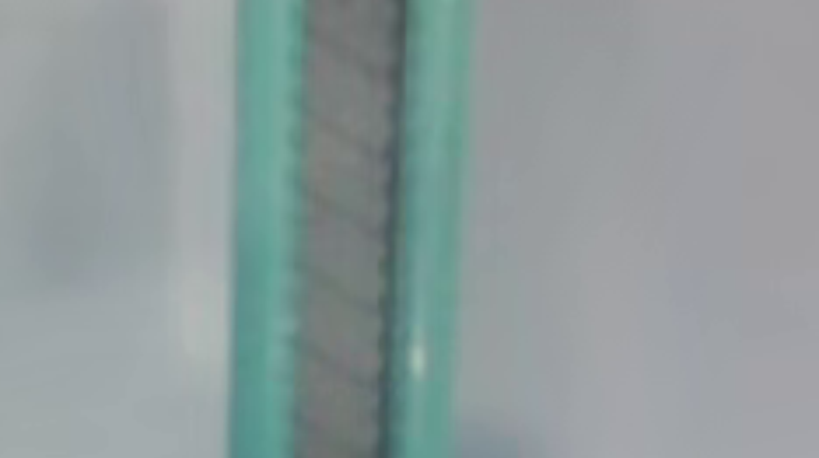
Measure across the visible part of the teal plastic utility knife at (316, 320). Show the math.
True span ≈ 1.4 cm
Opposite edges: (235, 318), (452, 325)
Apparent span = √((452 - 235)² + (325 - 318)²) = 217 px
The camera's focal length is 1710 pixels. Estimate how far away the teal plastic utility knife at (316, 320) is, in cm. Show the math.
Distance from the camera = focal length × true span / apparent span = 1710 × 1.4 / 217 = 11.0 cm
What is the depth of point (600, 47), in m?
0.162
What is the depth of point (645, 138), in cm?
16.3
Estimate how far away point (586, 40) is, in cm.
16.2
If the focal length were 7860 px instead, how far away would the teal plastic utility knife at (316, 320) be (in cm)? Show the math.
Distance from the camera = focal length × true span / apparent span = 7860 × 1.4 / 217 = 50.7 cm
